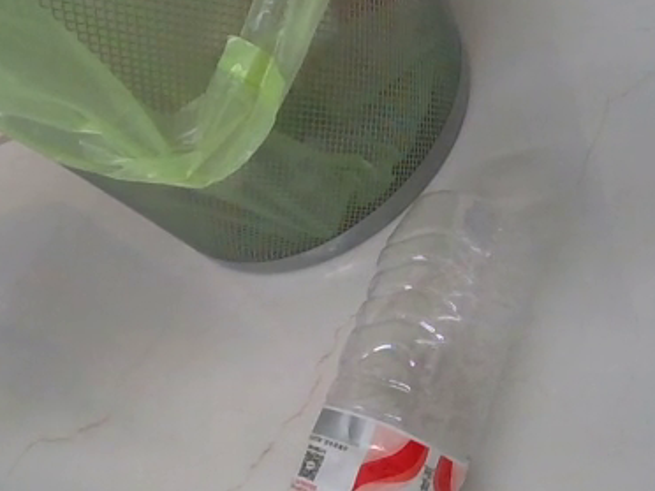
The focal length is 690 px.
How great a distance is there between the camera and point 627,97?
354mm

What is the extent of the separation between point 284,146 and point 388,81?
2.37 inches

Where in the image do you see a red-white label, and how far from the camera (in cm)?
[395,474], 25.5 cm

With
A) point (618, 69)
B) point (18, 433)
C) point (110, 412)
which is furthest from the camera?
point (18, 433)

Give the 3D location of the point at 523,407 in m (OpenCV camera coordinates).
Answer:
(0.086, 0.072, 0.303)

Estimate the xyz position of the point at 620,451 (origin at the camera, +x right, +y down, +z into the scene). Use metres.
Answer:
(0.118, 0.083, 0.277)

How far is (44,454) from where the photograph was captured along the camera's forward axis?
0.428 meters

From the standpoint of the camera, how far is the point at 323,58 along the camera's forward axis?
299 millimetres

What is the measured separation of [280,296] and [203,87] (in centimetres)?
17.0

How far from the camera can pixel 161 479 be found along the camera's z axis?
0.376 metres

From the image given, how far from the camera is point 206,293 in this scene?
0.426m

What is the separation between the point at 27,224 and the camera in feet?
1.839

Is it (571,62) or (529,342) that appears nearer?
(529,342)

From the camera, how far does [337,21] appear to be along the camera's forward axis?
293 millimetres

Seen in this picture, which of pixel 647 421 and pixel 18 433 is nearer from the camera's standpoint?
pixel 647 421

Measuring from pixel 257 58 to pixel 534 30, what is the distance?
213 millimetres

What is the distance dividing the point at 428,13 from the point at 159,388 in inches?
10.03

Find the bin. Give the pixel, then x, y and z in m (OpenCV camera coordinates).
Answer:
(263, 87), at (-0.023, -0.056, 0.251)

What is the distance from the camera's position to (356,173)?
1.148 feet
